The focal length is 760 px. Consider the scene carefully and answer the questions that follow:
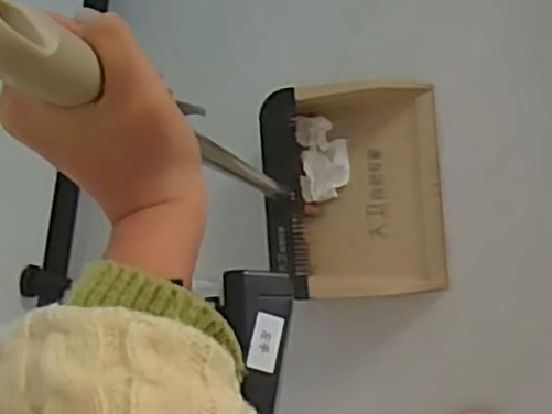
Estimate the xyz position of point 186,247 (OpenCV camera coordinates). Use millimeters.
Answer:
(-37, 17, 336)

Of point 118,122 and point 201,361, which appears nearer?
point 201,361

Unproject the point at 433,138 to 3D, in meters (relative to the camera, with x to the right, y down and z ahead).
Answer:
(0.225, -0.098, 1.061)

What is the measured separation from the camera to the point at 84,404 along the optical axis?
26.2 centimetres

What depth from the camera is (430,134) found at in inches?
41.82

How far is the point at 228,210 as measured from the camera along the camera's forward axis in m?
0.985

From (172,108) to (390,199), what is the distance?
0.767 meters

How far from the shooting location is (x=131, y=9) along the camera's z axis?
1180 millimetres

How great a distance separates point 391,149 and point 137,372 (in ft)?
2.754

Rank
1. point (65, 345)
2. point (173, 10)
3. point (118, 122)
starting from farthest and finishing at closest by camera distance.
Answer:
point (173, 10)
point (118, 122)
point (65, 345)

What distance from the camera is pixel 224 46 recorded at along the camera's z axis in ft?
3.980

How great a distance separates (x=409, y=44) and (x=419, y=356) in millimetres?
512

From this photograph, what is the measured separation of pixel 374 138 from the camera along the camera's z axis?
3.508 ft

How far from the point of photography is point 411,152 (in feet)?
3.493

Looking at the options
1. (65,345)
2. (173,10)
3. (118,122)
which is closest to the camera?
(65,345)

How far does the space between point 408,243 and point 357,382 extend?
0.772 feet

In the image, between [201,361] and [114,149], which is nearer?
[201,361]

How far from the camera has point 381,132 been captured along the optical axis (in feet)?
3.503

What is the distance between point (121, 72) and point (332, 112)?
0.780 metres

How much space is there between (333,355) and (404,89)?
1.326 feet

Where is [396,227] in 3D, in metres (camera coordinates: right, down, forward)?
(0.172, 0.029, 1.069)

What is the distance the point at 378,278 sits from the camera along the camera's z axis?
3.506ft
